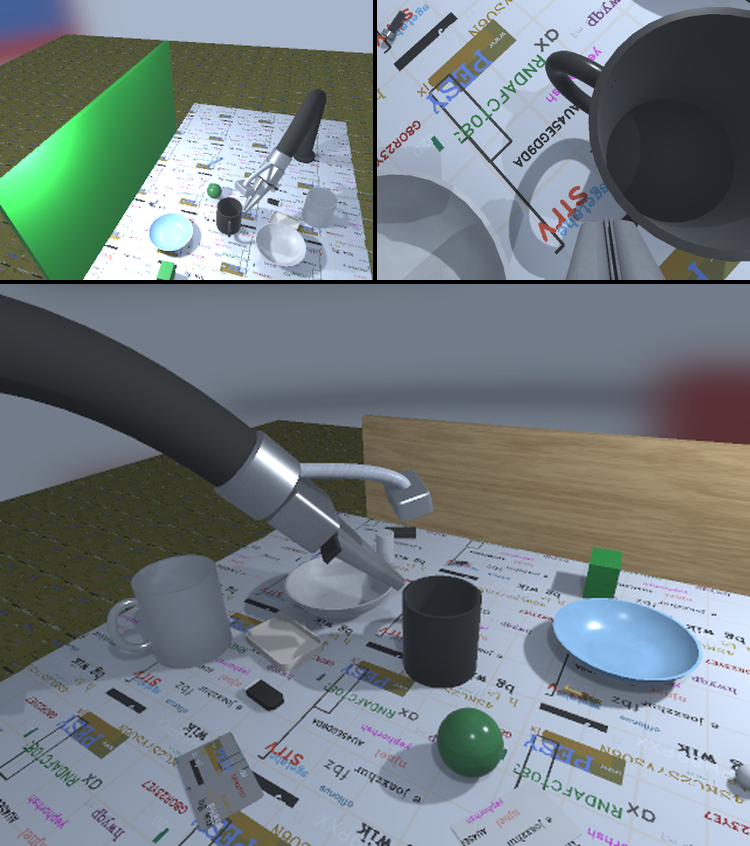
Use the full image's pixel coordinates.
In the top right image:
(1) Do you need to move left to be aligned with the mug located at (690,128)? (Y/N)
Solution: N
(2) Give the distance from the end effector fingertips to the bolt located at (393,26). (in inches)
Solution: 9.4
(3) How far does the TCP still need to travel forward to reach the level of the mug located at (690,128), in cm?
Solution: 9.3
